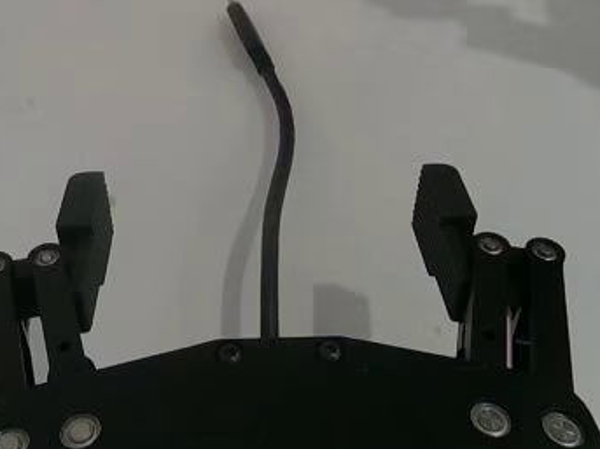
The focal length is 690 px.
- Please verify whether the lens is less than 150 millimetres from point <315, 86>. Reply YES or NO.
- NO
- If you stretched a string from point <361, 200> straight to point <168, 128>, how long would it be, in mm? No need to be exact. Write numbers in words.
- eighty-eight millimetres
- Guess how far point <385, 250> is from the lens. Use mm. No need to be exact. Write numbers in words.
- two hundred fifty-two millimetres
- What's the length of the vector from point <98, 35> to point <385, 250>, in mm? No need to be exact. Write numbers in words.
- one hundred seventy-five millimetres
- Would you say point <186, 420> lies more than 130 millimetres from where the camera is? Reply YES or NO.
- NO
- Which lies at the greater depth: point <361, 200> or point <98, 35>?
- point <98, 35>
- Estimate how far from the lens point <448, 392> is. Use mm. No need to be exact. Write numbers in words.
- one hundred eleven millimetres
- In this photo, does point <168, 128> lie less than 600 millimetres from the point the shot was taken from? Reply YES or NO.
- YES
